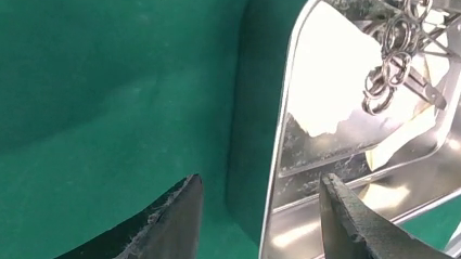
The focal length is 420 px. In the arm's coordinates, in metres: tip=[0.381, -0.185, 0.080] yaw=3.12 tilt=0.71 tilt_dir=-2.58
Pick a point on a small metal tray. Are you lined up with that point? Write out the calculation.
Small metal tray: at (276, 162)
Where the gripper would land if lowered vertically: (182, 107)
Gap right in the picture ~ 0.023 m
Gap up in the picture ~ -0.016 m
Picture right, in the arm's axes = (cos(yaw), sin(yaw)) = (cos(3.12), sin(3.12)) = (-1.000, 0.022)
Picture up, in the arm's axes = (-sin(yaw), cos(yaw)) = (-0.022, -1.000)
Move = gap right * picture right + gap up * picture up = 0.023 * (-1.000, 0.022) + (-0.016) * (-0.022, -1.000) = (-0.023, 0.017) m
Target = tip + move = (0.381, -0.185) + (-0.023, 0.017) = (0.358, -0.168) m
Distance to move = sqrt((-0.023)**2 + 0.017**2) = 0.029 m
Lined up (within 0.02 m)? 0.029 >= 0.02, so no
